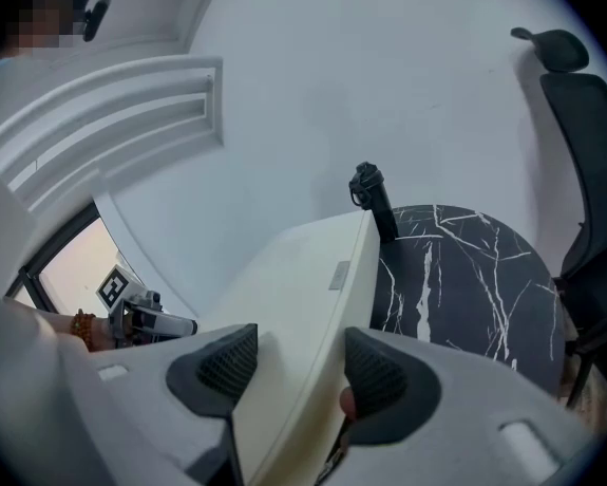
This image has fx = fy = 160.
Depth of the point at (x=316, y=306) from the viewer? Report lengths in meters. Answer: ~0.106 m
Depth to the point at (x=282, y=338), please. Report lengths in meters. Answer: ~0.097 m
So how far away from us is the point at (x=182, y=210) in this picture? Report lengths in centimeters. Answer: ~95.5 cm
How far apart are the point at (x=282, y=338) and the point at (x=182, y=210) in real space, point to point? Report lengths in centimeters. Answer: ~124.4 cm
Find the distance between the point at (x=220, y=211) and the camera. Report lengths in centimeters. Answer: ~113.9 cm
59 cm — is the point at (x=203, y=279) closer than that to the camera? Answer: nope
